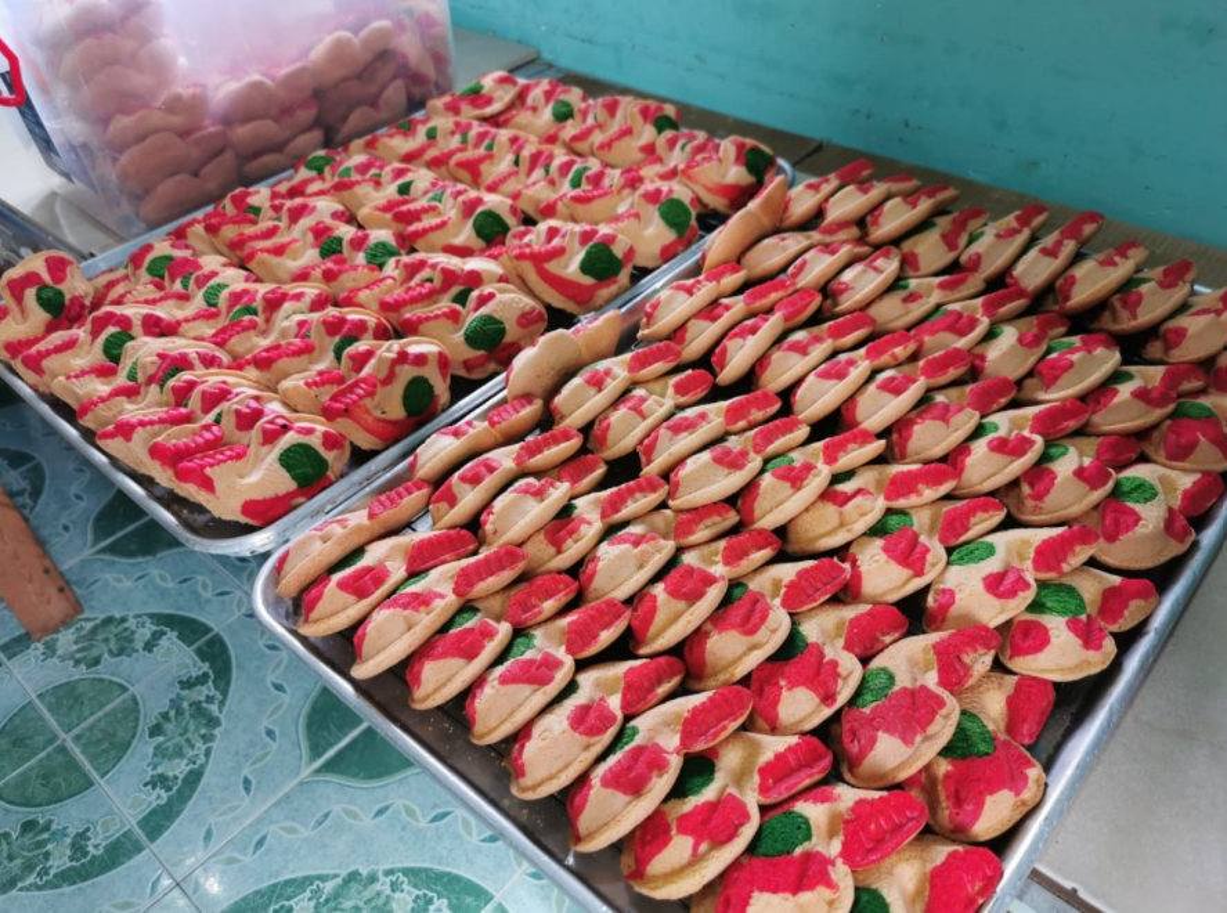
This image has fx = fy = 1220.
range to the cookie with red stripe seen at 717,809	0.493 metres
